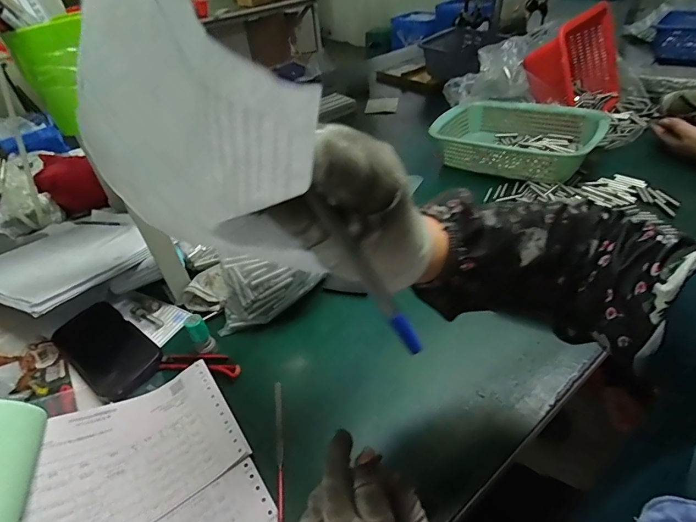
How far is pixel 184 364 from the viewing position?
48.6 centimetres

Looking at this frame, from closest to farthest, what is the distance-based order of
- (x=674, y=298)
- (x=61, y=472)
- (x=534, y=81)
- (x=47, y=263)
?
(x=674, y=298) → (x=61, y=472) → (x=47, y=263) → (x=534, y=81)

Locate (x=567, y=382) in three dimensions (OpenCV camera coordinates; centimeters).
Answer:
(23.6, 13.1, 42.8)

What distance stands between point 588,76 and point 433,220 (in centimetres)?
107.5

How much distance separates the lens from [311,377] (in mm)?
525

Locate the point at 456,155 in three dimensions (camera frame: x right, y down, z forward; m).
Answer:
(0.216, -0.211, 0.796)

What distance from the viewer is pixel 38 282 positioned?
1.704 ft

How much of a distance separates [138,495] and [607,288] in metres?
0.433

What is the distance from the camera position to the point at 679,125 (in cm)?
75.8

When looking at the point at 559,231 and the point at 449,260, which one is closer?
the point at 449,260

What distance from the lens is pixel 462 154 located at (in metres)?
0.783

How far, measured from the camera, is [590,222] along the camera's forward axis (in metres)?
0.279

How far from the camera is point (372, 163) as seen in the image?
0.546 feet

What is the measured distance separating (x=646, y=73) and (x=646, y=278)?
1208 millimetres

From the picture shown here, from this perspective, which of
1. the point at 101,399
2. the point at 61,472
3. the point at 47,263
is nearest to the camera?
the point at 61,472

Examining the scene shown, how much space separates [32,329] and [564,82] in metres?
1.088

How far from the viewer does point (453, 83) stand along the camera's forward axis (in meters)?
0.969

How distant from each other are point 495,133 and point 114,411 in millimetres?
897

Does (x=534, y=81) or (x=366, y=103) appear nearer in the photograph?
(x=534, y=81)

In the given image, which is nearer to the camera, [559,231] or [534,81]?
[559,231]

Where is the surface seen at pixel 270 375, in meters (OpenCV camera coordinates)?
(-0.102, 0.151, 0.526)

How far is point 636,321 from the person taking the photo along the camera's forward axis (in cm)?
25.6

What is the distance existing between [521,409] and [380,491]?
21.7 cm
